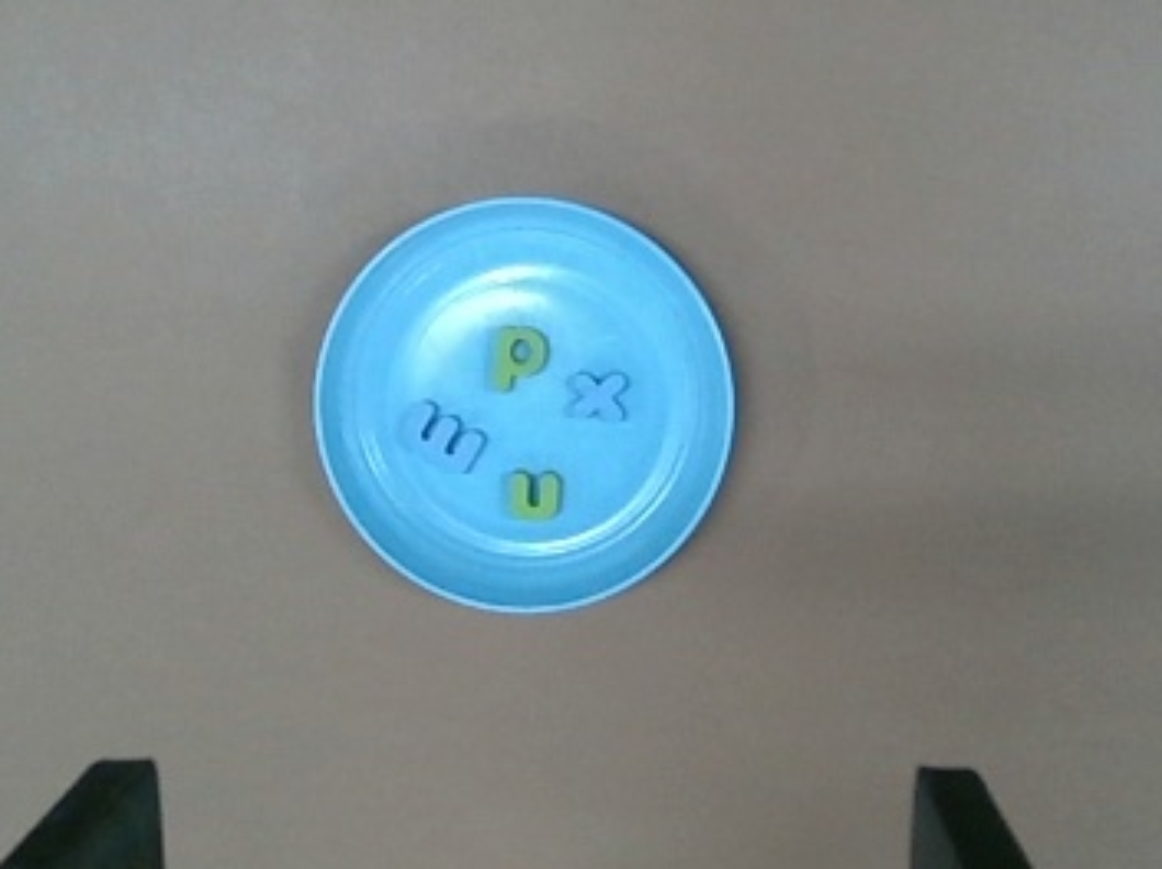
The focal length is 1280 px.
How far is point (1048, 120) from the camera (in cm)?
61.4
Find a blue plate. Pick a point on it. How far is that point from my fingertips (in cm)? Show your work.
Where the fingertips would meet: at (536, 838), depth ≈ 16.4 cm
Blue plate: at (521, 390), depth ≈ 62.5 cm
Forward = object depth − fingertip depth = 62.5 − 16.4 = 46.1 cm
Right of the fingertips ≈ -3.6 cm
Down from the fingertips ≈ -4.6 cm
Straight-line distance = √(forward² + right² + down²) = √(46.1² + (-3.6)² + (-4.6)²) = 46.5 cm
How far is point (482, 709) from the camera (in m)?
0.648
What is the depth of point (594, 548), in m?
0.625
